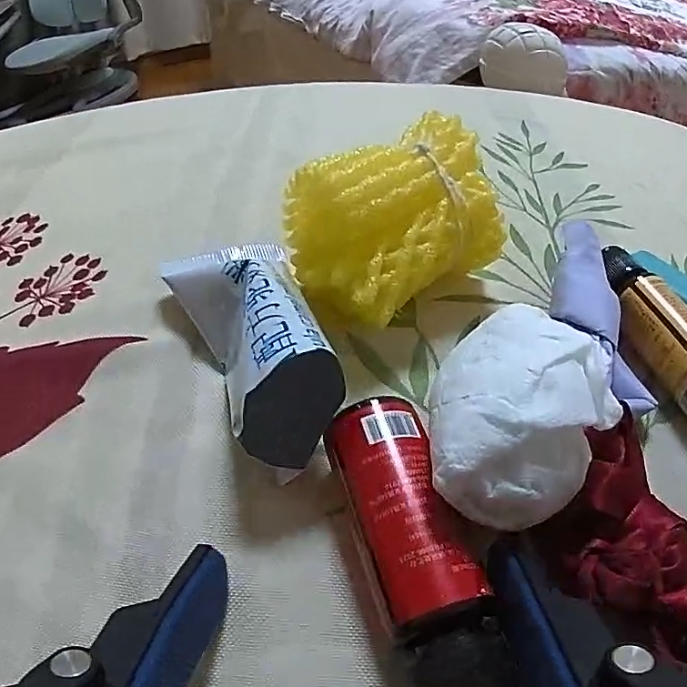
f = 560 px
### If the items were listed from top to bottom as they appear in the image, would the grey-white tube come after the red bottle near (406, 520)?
No.

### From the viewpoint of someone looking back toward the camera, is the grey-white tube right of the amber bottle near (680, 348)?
Yes.

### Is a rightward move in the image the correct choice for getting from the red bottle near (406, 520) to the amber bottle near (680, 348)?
Yes.

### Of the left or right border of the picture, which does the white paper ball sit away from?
Left.

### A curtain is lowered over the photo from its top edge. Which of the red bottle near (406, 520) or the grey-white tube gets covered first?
The grey-white tube.

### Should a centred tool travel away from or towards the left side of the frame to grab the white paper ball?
Away from.

